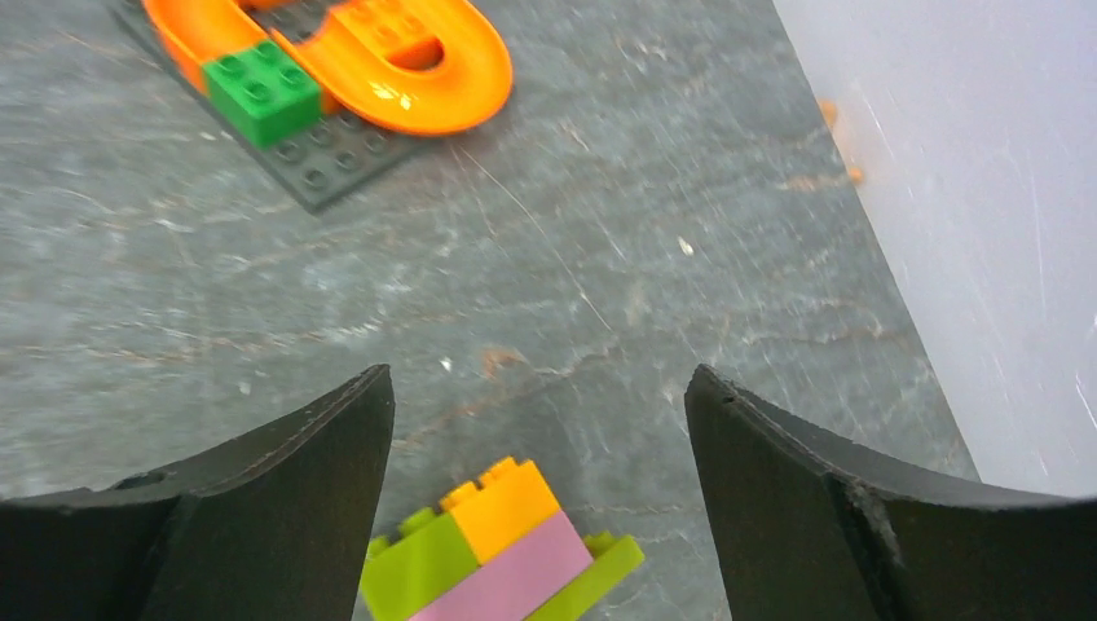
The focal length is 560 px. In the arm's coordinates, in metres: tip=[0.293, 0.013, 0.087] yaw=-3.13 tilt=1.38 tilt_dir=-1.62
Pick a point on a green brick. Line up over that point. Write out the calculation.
Green brick: pixel (264, 93)
Spot straight below the gripper: (478, 445)
Gap right in the picture ≈ -0.099 m
Gap up in the picture ≈ 0.120 m
Picture right, in the arm's axes = (cos(yaw), sin(yaw)) = (cos(-3.13), sin(-3.13)) = (-1.000, -0.012)
Picture up, in the arm's axes = (-sin(yaw), cos(yaw)) = (0.012, -1.000)
Move = gap right × picture right + gap up × picture up = -0.099 × (-1.000, -0.012) + 0.120 × (0.012, -1.000) = (0.100, -0.119) m
Target = tip + move = (0.293, 0.013) + (0.100, -0.119) = (0.393, -0.106) m
Distance to move = √(0.100² + (-0.119)²) = 0.155 m
Lined up already (within 0.02 m)? 0.155 ≥ 0.02, so no
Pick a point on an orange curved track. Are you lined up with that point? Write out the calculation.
Orange curved track: pixel (382, 38)
Spot straight below the gripper: (478, 445)
Gap right in the picture ≈ -0.061 m
Gap up in the picture ≈ 0.165 m
Picture right, in the arm's axes = (cos(yaw), sin(yaw)) = (cos(-3.13), sin(-3.13)) = (-1.000, -0.012)
Picture up, in the arm's axes = (-sin(yaw), cos(yaw)) = (0.012, -1.000)
Move = gap right × picture right + gap up × picture up = -0.061 × (-1.000, -0.012) + 0.165 × (0.012, -1.000) = (0.063, -0.164) m
Target = tip + move = (0.293, 0.013) + (0.063, -0.164) = (0.356, -0.151) m
Distance to move = √(0.063² + (-0.164)²) = 0.176 m
Lined up (within 0.02 m)? 0.176 ≥ 0.02, so no
